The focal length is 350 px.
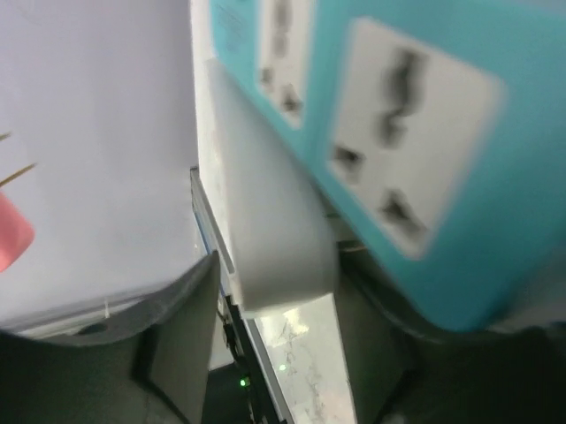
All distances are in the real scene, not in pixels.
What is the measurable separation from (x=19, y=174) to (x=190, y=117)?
225 mm

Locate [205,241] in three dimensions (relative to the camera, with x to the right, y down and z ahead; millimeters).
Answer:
(-112, 42, 512)

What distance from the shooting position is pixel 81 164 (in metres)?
0.454

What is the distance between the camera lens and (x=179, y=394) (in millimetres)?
89

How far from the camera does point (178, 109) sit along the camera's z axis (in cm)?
45.3

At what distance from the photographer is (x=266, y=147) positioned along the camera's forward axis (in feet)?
0.420

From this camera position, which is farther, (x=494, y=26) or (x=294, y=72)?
(x=294, y=72)

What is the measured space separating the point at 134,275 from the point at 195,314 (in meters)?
0.605

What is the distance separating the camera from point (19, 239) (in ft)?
0.411

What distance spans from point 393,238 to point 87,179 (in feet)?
1.645

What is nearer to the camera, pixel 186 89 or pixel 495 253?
pixel 495 253

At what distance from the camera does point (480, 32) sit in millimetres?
42

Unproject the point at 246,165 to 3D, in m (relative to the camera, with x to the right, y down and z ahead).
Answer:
(-0.012, -0.017, 0.123)

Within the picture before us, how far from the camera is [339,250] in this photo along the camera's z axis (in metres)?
0.113

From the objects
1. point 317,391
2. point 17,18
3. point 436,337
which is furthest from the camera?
point 17,18

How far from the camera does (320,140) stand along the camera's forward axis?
84mm

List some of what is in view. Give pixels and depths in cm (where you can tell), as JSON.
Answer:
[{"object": "plug", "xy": [13, 238]}, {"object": "white socket strip", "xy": [274, 238], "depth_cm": 10.6}]

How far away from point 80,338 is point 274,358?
252mm
